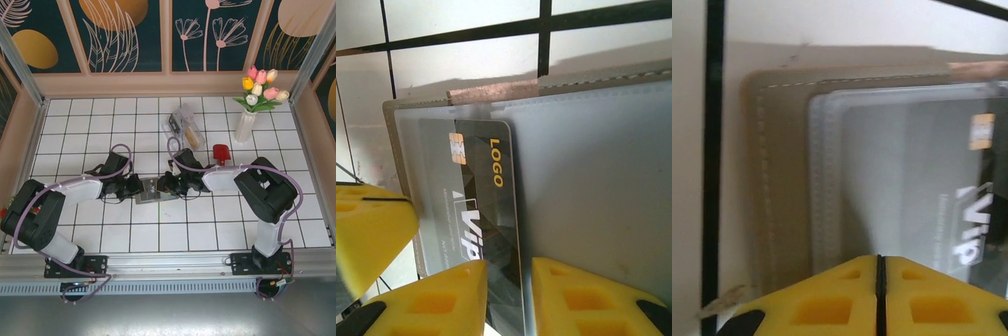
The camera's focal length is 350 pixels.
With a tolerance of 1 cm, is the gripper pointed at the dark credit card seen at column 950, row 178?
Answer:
no
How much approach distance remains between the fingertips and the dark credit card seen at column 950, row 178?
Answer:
2 cm
